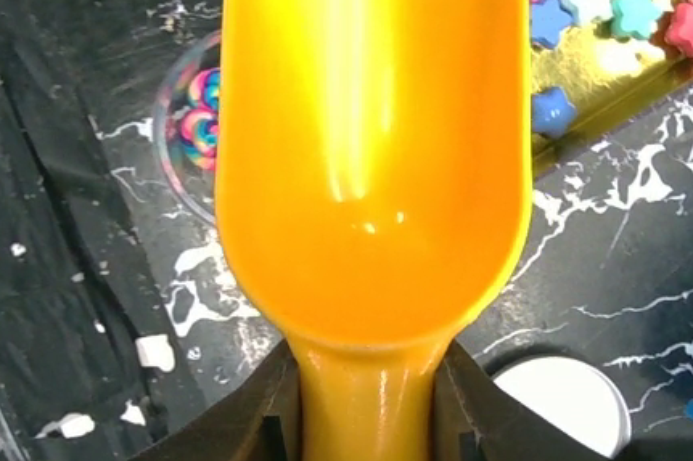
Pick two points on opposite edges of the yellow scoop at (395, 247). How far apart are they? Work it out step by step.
True size ≈ 5.3 cm
Endpoints: (225, 247), (520, 247)
Apparent size = 520 - 225 = 295 px
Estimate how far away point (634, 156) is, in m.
0.336
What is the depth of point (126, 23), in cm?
30.9
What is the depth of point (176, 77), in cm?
31.3
